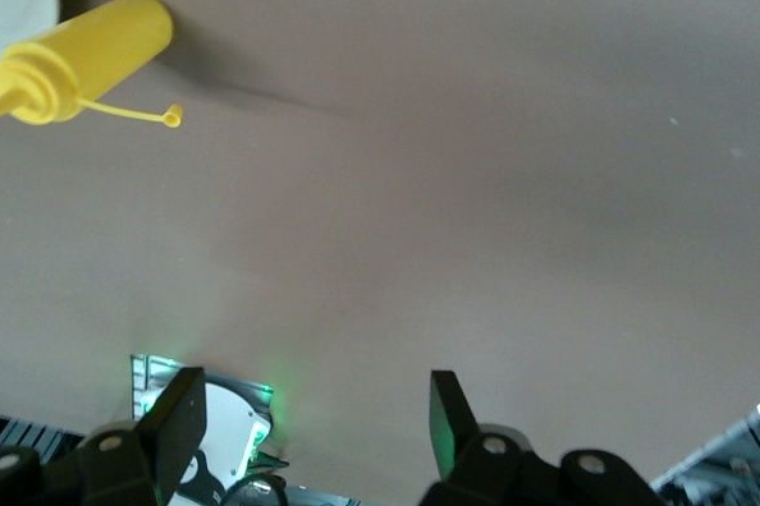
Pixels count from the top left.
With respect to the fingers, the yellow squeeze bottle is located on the left.
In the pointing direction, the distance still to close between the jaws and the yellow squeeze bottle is 11.5 centimetres.
